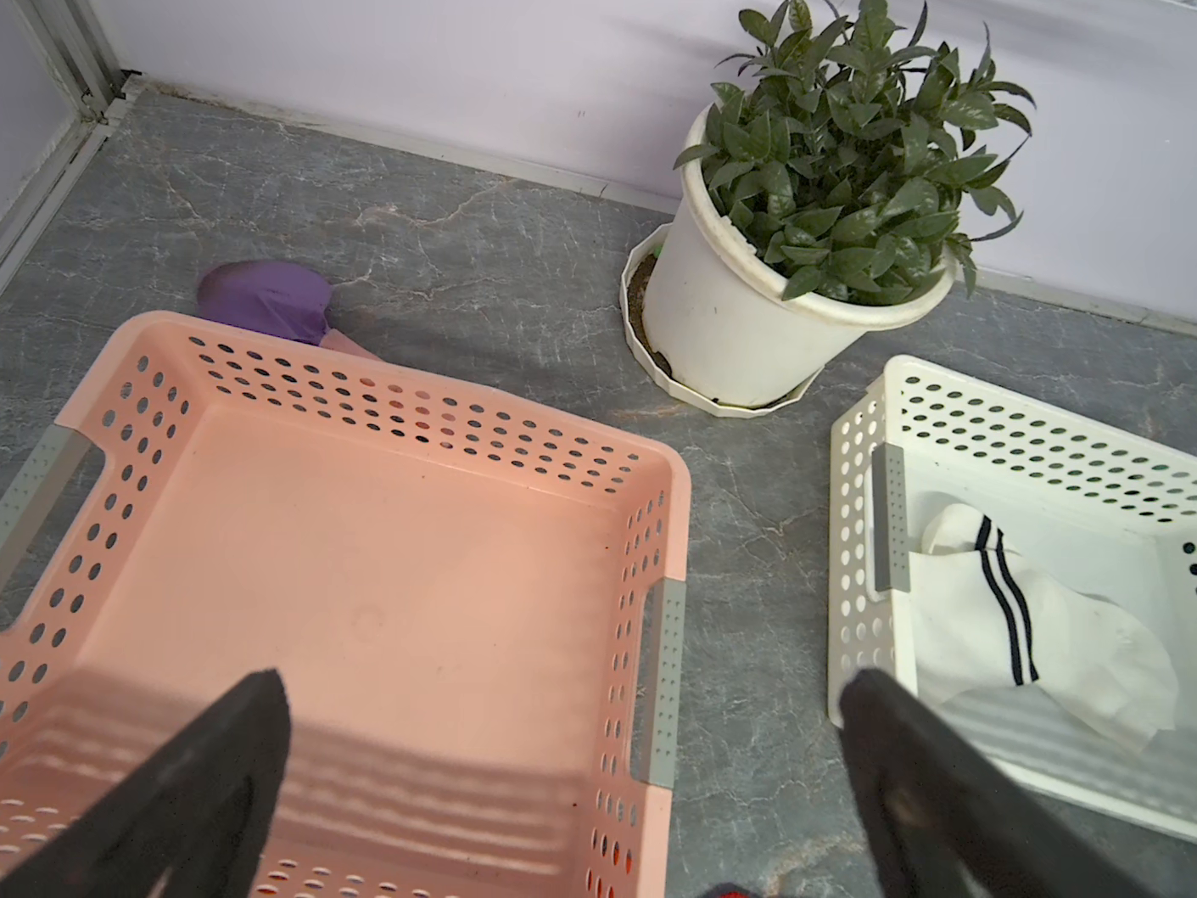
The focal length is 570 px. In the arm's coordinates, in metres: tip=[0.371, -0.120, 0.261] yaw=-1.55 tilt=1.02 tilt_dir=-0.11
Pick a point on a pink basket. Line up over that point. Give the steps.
Pink basket: at (348, 586)
Where the gripper would land: (459, 730)
Gap right in the picture ≈ -0.068 m
Gap up in the picture ≈ 0.066 m
Picture right, in the arm's axes = (cos(yaw), sin(yaw)) = (cos(-1.55), sin(-1.55)) = (0.021, -1.000)
Picture up, in the arm's axes = (-sin(yaw), cos(yaw)) = (1.000, 0.021)
Move = gap right × picture right + gap up × picture up = -0.068 × (0.021, -1.000) + 0.066 × (1.000, 0.021) = (0.065, 0.069) m
Target = tip + move = (0.371, -0.120) + (0.065, 0.069) = (0.436, -0.051) m
Distance to move = √(0.065² + 0.069²) = 0.095 m
Lined up before the move (within 0.02 m)? 0.095 ≥ 0.02, so no
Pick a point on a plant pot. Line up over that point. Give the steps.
Plant pot: at (727, 322)
Where the gripper would land: (459, 730)
Gap right in the picture ≈ 0.138 m
Gap up in the picture ≈ 0.198 m
Picture right, in the arm's axes = (cos(yaw), sin(yaw)) = (cos(-1.55), sin(-1.55)) = (0.021, -1.000)
Picture up, in the arm's axes = (-sin(yaw), cos(yaw)) = (1.000, 0.021)
Move = gap right × picture right + gap up × picture up = 0.138 × (0.021, -1.000) + 0.198 × (1.000, 0.021) = (0.201, -0.134) m
Target = tip + move = (0.371, -0.120) + (0.201, -0.134) = (0.572, -0.254) m
Distance to move = √(0.201² + (-0.134)²) = 0.242 m
Lined up before the move (within 0.02 m)? 0.242 ≥ 0.02, so no
